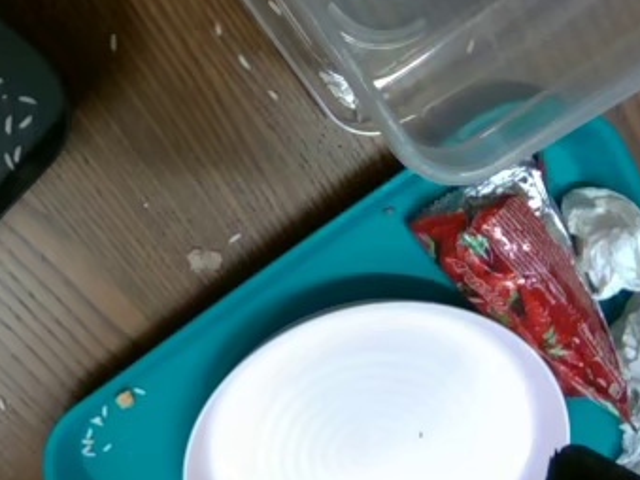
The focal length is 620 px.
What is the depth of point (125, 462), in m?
0.306
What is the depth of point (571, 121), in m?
0.152
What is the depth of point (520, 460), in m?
0.310
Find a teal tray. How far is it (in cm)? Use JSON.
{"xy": [359, 261], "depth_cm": 27.4}
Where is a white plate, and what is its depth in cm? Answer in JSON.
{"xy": [380, 429], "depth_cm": 30.3}
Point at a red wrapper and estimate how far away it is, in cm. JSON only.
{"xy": [499, 252], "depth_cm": 24.7}
